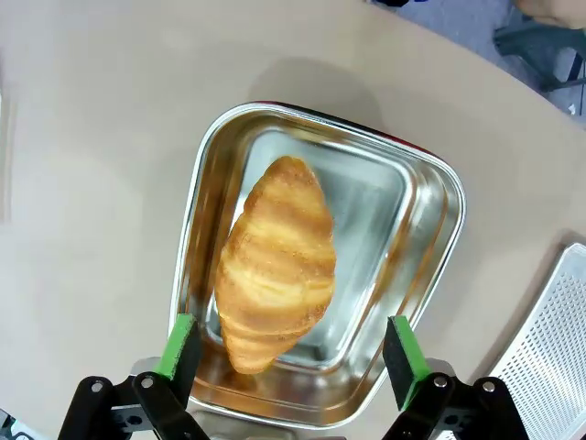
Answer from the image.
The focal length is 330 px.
Operator: Figure out whether the croissant at x=275, y=262 or point x=211, y=156 is nearer the camera.
Robot: Point x=211, y=156.
Operator: Estimate the real-world distance between point x=105, y=210 and the croissant at x=275, y=262. Give it in millimeters.
Robot: ~131 millimetres.
Operator: Seen from the camera, which is farther off, point x=105, y=210 or point x=132, y=401?
Robot: Point x=105, y=210.
Operator: What's the camera depth reading for point x=567, y=196 in millimeters?
Robot: ~193 millimetres.
Operator: What is the true 3D distance from point x=211, y=156 to point x=352, y=412 in millimeters?
Robot: ~176 millimetres.
Operator: distance from camera to point x=352, y=412 in millimeters?
Robot: ~191 millimetres.
